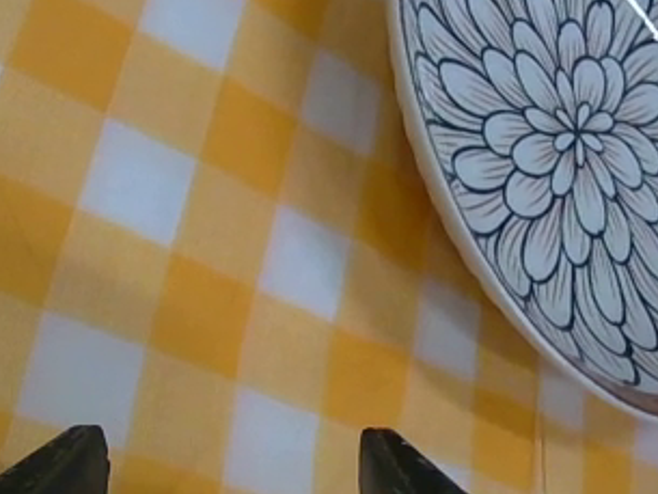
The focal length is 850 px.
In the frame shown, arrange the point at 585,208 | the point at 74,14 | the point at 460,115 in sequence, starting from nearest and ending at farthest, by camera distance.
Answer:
the point at 74,14, the point at 460,115, the point at 585,208

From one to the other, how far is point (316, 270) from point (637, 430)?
0.431ft

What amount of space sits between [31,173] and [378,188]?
9.8cm

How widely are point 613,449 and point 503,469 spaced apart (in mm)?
51

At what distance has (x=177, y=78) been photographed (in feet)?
0.713

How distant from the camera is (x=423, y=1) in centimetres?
26.1

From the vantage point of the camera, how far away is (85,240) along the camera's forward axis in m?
0.190

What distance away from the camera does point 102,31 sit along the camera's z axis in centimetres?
20.9

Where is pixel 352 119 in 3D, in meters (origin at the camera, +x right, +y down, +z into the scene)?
(0.006, -0.035, 0.246)

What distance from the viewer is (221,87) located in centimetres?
22.4

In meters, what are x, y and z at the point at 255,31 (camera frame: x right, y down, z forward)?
(-0.020, -0.058, 0.236)

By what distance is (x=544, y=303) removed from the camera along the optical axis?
0.262m

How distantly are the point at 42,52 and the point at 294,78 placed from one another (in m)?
0.070

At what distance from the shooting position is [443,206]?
8.38 inches

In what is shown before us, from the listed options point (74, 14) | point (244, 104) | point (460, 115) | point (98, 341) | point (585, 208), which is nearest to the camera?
point (98, 341)

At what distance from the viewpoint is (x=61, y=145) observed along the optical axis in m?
0.194

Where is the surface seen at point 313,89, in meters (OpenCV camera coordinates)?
(-0.005, -0.043, 0.241)

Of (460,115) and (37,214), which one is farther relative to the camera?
(460,115)

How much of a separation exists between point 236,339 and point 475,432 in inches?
3.13

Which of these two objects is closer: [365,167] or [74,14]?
[74,14]

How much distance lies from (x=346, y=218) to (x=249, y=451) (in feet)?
0.237

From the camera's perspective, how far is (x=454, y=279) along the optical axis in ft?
0.825

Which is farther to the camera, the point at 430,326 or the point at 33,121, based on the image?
the point at 430,326
